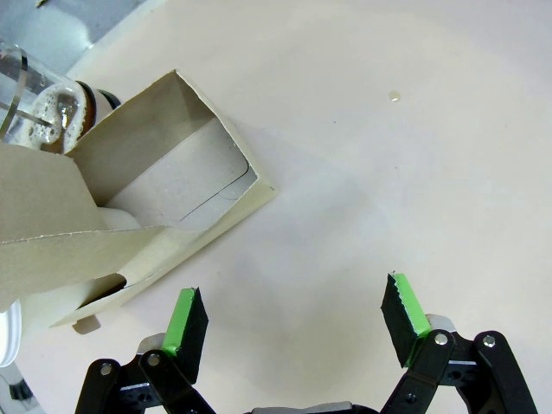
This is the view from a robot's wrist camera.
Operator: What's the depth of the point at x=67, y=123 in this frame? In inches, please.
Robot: Close to 7.8 inches.
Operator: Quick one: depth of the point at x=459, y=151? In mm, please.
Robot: 224 millimetres, roughly.
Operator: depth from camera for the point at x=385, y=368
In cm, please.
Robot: Close to 21.8 centimetres.
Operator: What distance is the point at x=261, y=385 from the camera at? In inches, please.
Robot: I'd say 9.1 inches.
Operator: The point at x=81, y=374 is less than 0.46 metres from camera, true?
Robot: yes
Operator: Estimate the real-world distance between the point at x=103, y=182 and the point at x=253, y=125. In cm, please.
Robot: 13.4 centimetres
